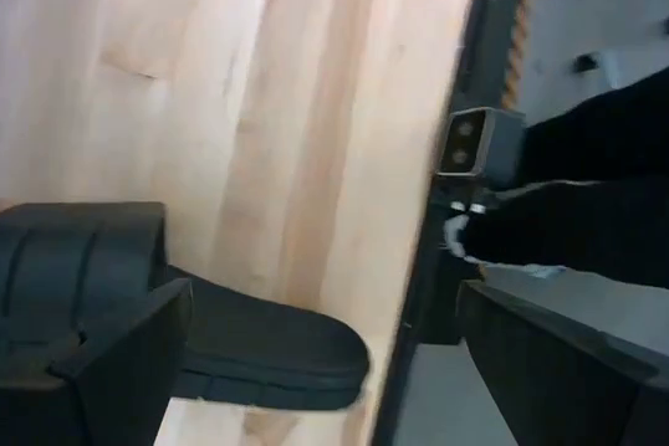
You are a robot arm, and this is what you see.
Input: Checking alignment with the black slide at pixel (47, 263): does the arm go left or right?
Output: left
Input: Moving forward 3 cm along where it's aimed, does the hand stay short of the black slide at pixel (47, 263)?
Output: yep
